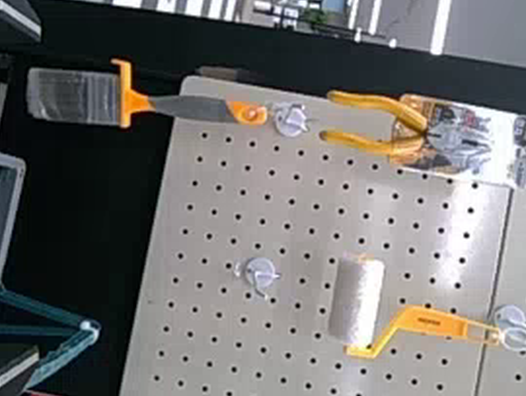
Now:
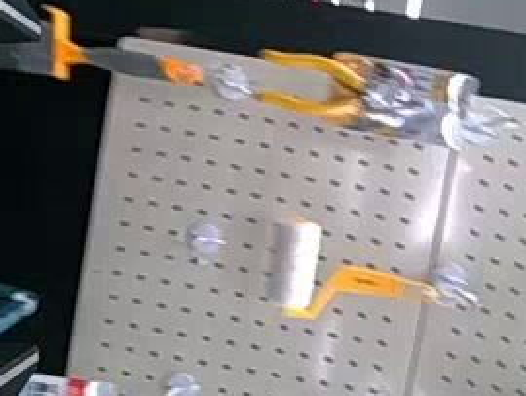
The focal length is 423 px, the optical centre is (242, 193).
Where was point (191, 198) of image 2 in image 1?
[247, 231]
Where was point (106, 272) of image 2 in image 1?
[159, 303]
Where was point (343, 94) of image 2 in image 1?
[407, 134]
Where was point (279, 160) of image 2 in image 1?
[335, 197]
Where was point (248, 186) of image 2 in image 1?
[304, 221]
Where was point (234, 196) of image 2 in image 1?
[290, 230]
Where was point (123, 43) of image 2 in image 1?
[188, 84]
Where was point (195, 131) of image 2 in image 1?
[253, 166]
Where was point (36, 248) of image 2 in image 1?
[90, 277]
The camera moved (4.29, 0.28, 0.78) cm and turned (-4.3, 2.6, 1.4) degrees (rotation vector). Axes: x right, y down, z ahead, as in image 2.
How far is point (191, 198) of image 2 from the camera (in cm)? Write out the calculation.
Match in image 1: (247, 231)
Lens distortion: small
Without the rotation = (247, 231) rotated by (4.3, -2.6, -1.4) degrees = (228, 199)
Shift in x = 228 - 191 = 37 px
Pixels from centre = 228 - 242 = -14 px
Depth = (focal length * move right - pixels from centre * move ahead) / shift = (423 * 4.29 - (-14) * 0.78) / 37 = (1814.67 - (-10.92)) / 37 = 1825.59 / 37 = 49.3 cm
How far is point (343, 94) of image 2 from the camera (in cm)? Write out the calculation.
Match in image 1: (407, 134)
Lens distortion: small
Without the rotation = (407, 134) rotated by (4.3, -2.6, -1.4) degrees = (385, 99)
Shift in x = 385 - 343 = 42 px
Pixels from centre = 385 - 242 = 143 px
Depth = (focal length * move right - pixels from centre * move ahead) / shift = (423 * 4.29 - 143 * 0.78) / 42 = (1814.67 - 111.54) / 42 = 1703.13 / 42 = 40.6 cm
